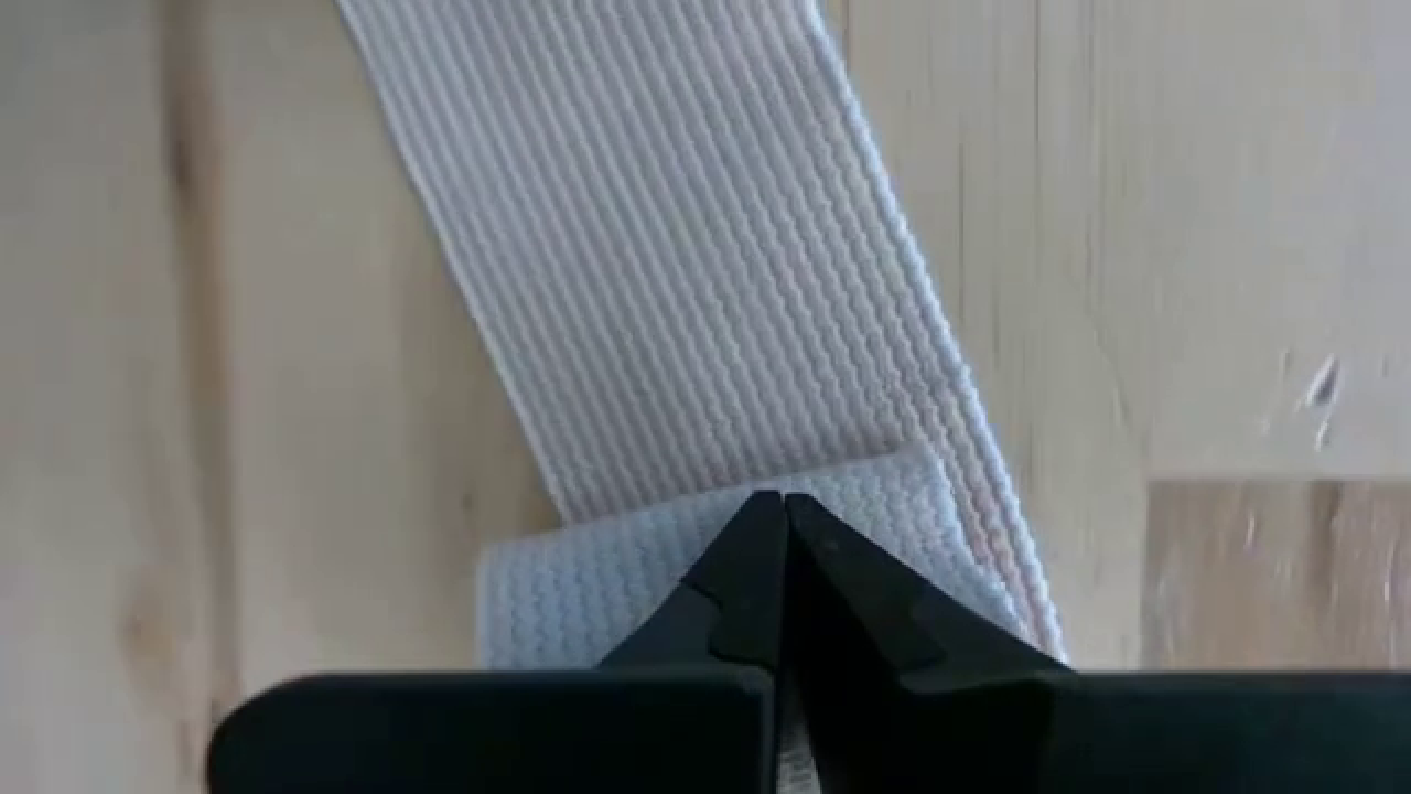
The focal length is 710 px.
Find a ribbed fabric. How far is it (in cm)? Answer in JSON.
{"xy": [644, 164], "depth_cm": 12.2}
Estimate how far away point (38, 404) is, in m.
0.141
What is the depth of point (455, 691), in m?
0.035
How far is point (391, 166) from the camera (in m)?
0.128
